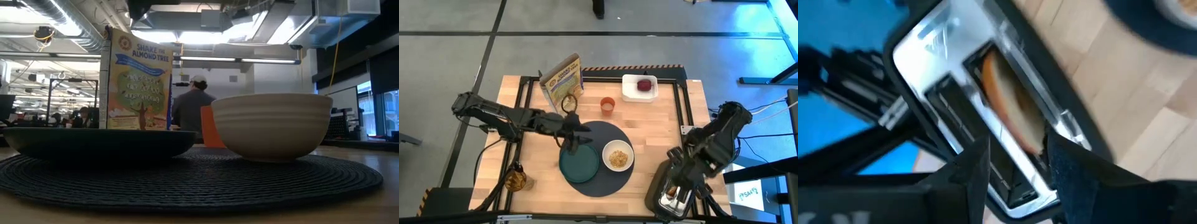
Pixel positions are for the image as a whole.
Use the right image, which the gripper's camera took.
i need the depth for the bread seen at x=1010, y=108 I'd estimate 17.0 centimeters.
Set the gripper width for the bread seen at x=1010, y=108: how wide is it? Probably around 3.2 centimeters.
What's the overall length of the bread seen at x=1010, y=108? It measures roughly 8.9 centimeters.
